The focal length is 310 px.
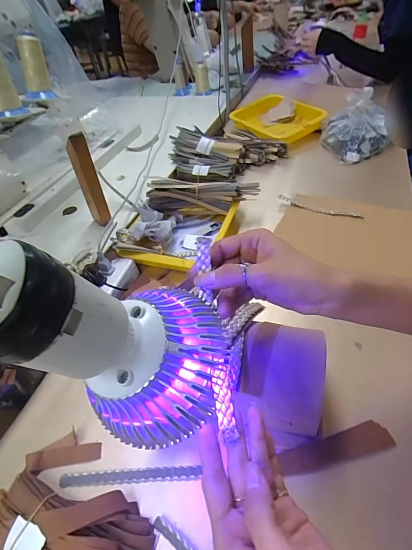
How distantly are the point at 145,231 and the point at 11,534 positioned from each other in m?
0.45

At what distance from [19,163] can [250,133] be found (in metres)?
0.69

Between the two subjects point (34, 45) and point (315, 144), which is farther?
point (315, 144)

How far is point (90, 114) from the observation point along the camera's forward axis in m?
0.93

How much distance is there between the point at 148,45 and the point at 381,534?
195.4 centimetres

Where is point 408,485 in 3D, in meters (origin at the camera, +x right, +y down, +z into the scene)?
(0.217, 0.226, 0.333)

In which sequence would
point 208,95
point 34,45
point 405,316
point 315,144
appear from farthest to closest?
point 208,95
point 315,144
point 34,45
point 405,316

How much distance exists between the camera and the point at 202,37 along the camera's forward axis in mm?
1628

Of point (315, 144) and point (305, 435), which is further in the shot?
point (315, 144)

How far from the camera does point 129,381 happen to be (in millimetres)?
142

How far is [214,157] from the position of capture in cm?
80.8

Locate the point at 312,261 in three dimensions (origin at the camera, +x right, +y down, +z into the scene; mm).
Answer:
(94, -11, 274)

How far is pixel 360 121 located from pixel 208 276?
0.76 meters

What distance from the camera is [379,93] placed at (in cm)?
112.4

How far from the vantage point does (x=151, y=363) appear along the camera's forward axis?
144mm

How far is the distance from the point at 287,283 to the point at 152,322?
0.466ft

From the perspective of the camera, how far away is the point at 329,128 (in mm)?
850

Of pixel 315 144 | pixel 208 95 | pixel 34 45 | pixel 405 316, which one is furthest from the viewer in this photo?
pixel 208 95

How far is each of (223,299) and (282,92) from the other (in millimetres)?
1383

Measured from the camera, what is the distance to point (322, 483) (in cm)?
34.1

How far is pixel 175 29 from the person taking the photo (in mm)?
1323

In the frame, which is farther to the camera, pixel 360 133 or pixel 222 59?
pixel 222 59

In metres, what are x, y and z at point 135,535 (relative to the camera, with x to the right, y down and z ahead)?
(-0.069, 0.258, 0.308)
